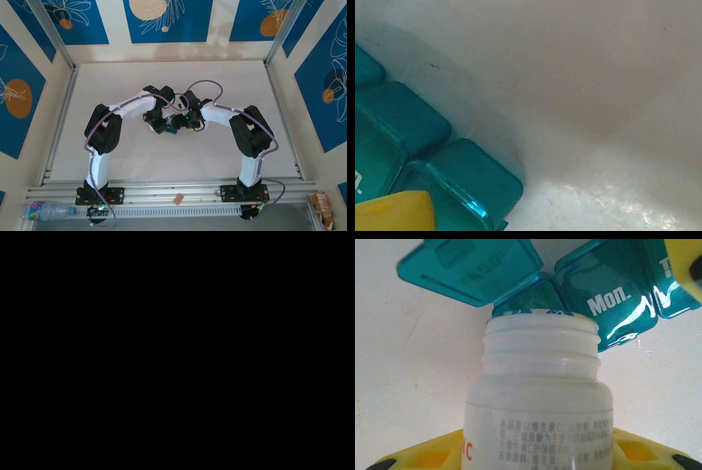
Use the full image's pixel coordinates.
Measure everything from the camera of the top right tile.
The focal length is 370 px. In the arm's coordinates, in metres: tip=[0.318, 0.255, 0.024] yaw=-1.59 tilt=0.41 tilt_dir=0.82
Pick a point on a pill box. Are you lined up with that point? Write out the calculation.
Pill box: pixel (381, 134)
Going straight down, the gripper lands at: (581, 189)
Gap right in the picture ≈ -0.049 m
Gap up in the picture ≈ 0.018 m
Picture right, in the arm's axes = (cos(yaw), sin(yaw)) = (cos(-1.59), sin(-1.59)) = (-0.019, -1.000)
Picture up, in the arm's axes = (-sin(yaw), cos(yaw)) = (1.000, -0.019)
Move = gap right × picture right + gap up × picture up = -0.049 × (-0.019, -1.000) + 0.018 × (1.000, -0.019) = (0.019, 0.049) m
Goal = tip + move = (0.318, 0.255) + (0.019, 0.049) = (0.337, 0.304) m
Length of the move = √(0.019² + 0.049²) = 0.053 m
Lined up (within 0.02 m)? 0.053 ≥ 0.02, so no
